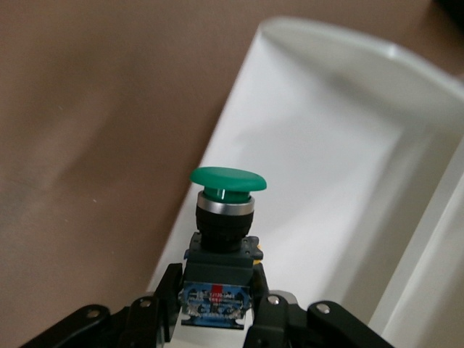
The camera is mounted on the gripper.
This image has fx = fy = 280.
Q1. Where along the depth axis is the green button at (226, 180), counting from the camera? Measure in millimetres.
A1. 127 millimetres

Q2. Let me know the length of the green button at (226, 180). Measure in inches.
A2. 1.3 inches

